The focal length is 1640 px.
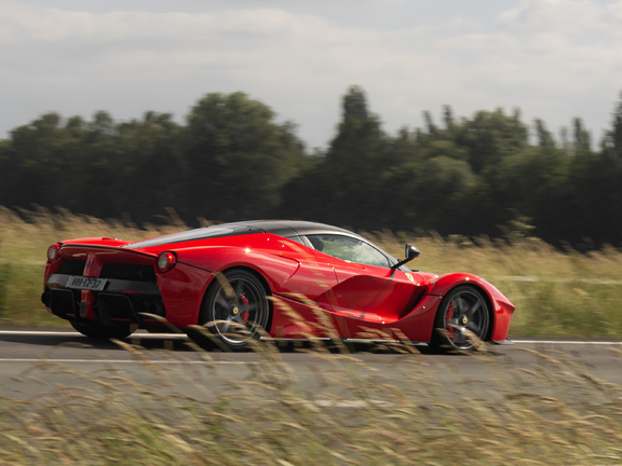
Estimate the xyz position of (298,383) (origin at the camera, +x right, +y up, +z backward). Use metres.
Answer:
(-0.06, -0.76, -8.34)

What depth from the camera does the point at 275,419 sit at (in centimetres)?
765

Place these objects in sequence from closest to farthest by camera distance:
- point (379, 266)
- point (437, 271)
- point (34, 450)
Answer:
point (34, 450)
point (379, 266)
point (437, 271)

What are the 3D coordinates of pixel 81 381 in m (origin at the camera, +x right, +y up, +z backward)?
(-1.45, -0.94, -10.39)

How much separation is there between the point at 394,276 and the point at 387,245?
59.3ft

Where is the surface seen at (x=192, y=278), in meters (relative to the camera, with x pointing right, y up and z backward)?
(-0.98, -0.38, -13.57)

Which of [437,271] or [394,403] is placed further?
[437,271]

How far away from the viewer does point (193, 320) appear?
1348 centimetres

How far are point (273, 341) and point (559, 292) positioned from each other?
8.88m

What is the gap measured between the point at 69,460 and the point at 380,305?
29.0 feet

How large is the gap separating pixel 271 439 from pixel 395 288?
8.53 meters

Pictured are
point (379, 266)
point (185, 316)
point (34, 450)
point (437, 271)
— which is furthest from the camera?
point (437, 271)

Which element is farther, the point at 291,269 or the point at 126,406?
the point at 291,269

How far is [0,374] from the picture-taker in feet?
37.9

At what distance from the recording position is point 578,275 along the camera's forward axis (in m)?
27.9

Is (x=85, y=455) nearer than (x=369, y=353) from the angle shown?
Yes

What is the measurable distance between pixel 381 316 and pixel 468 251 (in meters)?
15.7

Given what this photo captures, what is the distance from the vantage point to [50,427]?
24.4ft

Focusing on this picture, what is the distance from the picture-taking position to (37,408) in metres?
7.69

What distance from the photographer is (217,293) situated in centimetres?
1381

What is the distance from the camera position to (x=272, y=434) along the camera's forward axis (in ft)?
24.3

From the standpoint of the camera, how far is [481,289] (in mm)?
16226

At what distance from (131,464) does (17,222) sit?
936 inches
